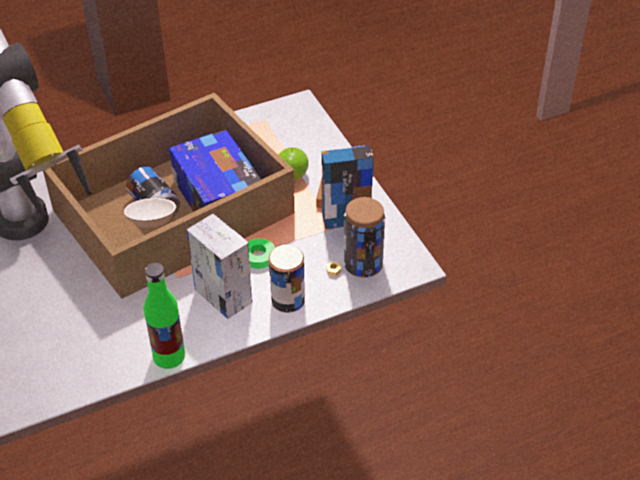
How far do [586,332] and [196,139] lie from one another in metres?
1.373

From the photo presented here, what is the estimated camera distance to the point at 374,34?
13.377ft

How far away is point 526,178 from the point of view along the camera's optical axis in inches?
138.57

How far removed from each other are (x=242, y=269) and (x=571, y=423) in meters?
1.255

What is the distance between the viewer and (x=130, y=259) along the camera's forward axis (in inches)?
79.93

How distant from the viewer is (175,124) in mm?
2299

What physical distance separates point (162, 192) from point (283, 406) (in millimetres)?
924

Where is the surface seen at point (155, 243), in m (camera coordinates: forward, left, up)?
(2.045, 0.307, -0.007)

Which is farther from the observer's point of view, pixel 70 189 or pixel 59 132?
pixel 59 132

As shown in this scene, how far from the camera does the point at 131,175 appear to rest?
222.6 centimetres

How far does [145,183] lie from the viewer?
2202 millimetres

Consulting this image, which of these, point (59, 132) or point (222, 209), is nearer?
point (222, 209)

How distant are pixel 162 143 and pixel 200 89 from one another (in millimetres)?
1582

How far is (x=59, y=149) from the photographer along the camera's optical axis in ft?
5.829

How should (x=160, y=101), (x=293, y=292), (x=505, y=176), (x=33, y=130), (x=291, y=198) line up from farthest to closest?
(x=160, y=101) → (x=505, y=176) → (x=291, y=198) → (x=293, y=292) → (x=33, y=130)

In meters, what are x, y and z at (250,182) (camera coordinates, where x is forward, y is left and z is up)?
(2.167, 0.137, 0.114)

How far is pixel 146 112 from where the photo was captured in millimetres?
3768
